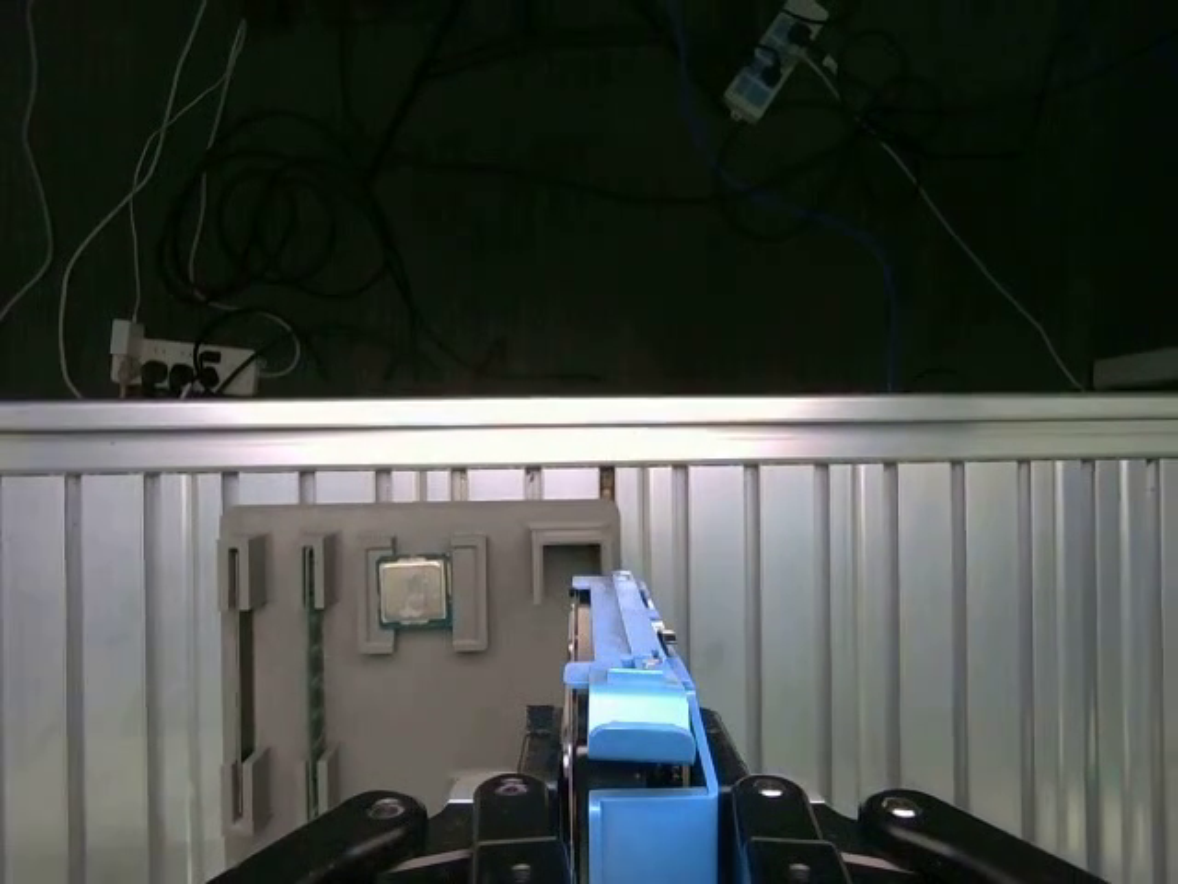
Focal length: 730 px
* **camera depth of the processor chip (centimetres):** 36.9
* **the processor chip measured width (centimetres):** 3.4
